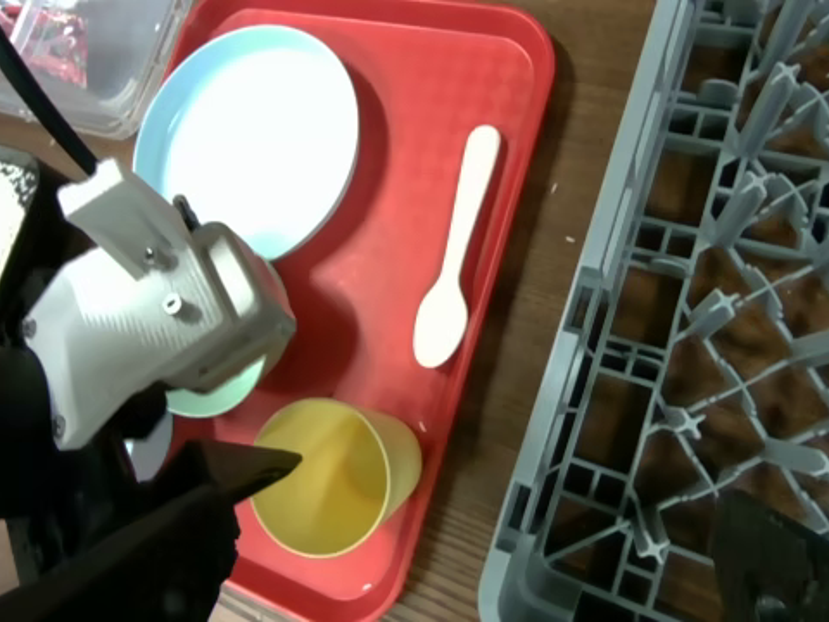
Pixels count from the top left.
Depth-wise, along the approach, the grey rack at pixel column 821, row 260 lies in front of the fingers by 8.0 in.
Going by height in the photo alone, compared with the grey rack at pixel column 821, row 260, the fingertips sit lower.
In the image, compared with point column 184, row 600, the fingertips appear higher.
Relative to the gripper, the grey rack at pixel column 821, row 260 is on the right.
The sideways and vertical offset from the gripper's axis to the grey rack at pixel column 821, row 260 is 7.2 in to the right and 1.0 in down.
